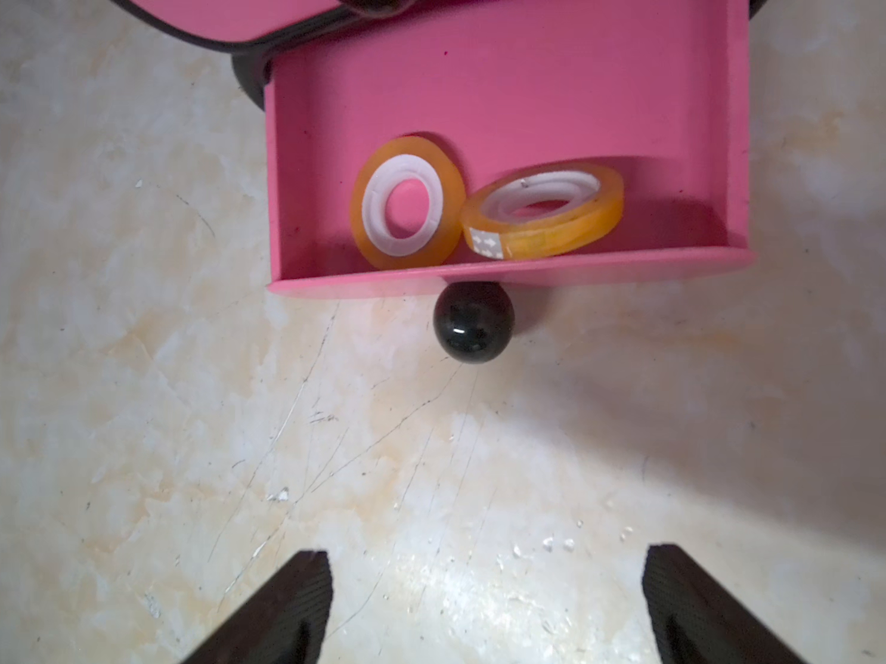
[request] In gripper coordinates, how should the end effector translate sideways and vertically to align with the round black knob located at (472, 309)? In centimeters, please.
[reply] It's 0.4 cm left and 3.8 cm up.
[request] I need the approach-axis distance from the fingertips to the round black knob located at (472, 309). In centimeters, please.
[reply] Around 6.9 cm forward.
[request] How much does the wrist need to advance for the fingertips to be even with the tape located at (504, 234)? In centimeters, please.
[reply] It's 6.0 cm.
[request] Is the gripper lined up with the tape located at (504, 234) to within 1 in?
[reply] no
